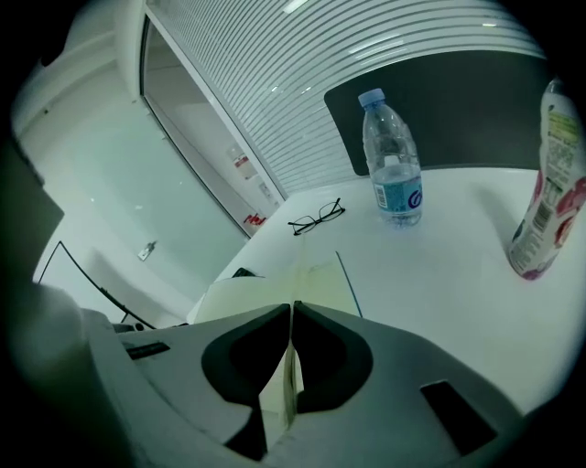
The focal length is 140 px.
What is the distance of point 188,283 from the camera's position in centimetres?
108.9

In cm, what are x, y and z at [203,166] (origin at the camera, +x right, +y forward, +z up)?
(-101.5, 132.1, 74.3)

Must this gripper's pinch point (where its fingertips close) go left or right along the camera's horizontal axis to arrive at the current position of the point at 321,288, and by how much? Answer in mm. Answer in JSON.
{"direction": "right", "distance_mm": 49}

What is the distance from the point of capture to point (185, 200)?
3.474ft

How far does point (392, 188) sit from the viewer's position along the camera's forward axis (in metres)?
0.15

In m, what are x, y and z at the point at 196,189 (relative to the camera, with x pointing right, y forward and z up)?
(-0.915, 1.120, 0.403)

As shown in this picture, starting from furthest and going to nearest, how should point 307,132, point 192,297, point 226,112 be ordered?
1. point 192,297
2. point 226,112
3. point 307,132

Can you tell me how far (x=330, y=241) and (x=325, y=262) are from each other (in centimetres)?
4.9

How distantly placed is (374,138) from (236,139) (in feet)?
1.96

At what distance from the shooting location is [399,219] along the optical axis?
0.589ft

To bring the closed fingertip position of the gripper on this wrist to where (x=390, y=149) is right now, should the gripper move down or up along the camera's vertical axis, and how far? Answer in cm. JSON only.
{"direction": "up", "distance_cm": 15.2}

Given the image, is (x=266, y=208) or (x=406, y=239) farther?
(x=266, y=208)

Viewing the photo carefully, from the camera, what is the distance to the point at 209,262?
1.23 metres

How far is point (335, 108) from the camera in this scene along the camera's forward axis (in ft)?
0.83

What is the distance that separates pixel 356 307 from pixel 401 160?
18.5 centimetres

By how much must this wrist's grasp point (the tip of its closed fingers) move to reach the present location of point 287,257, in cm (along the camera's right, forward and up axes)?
(-0.7, 18.2, 0.0)

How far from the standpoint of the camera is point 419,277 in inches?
5.00

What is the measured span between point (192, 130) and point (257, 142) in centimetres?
149.9

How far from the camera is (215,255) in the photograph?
127.8 cm

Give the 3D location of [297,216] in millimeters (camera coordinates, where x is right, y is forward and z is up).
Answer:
(11, 408, 48)

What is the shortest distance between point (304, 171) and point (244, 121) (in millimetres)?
330

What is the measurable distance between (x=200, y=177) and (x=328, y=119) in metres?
1.30

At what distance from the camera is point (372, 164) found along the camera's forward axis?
160 mm

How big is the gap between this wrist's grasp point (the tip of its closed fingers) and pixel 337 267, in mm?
125

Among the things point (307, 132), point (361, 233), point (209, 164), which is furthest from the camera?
point (209, 164)

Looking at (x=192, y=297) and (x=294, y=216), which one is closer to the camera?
(x=294, y=216)

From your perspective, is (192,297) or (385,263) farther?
(192,297)
